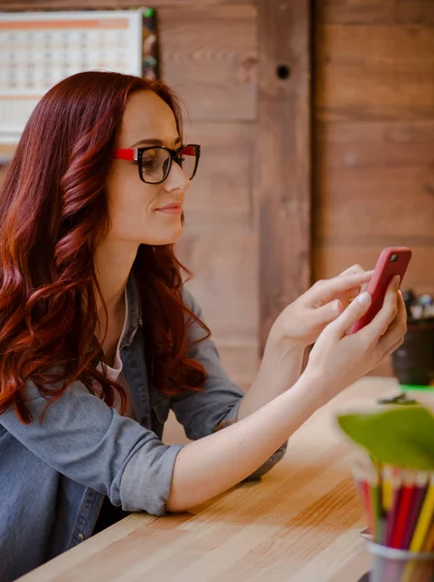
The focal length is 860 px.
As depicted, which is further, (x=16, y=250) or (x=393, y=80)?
(x=393, y=80)

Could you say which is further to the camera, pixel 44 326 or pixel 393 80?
pixel 393 80

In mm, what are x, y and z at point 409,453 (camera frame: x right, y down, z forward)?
(155, 131, 692)

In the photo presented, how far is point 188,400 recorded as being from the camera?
66.5 inches

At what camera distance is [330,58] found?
11.0ft

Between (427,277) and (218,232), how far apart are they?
86 centimetres

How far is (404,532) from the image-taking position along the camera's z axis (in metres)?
0.75

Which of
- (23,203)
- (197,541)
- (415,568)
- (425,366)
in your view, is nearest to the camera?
(415,568)

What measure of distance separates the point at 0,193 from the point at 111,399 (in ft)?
1.35

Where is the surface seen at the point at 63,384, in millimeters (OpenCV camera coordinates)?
(-241, 147, 1347)

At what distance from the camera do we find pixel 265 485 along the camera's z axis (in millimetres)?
1454

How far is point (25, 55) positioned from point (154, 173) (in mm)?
2378

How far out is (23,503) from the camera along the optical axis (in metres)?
1.41

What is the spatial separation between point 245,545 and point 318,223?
2.39m

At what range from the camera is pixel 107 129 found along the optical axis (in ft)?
4.63

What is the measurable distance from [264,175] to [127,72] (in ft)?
2.31

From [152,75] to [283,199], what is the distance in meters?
0.72

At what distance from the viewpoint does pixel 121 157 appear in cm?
144

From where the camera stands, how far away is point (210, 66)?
3.45 metres

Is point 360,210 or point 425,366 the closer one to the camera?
point 425,366

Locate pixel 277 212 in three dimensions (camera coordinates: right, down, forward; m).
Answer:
(0.24, -0.31, 3.43)

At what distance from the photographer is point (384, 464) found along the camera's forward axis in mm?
716

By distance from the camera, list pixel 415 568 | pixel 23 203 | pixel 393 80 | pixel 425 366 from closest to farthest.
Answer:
pixel 415 568 < pixel 23 203 < pixel 425 366 < pixel 393 80
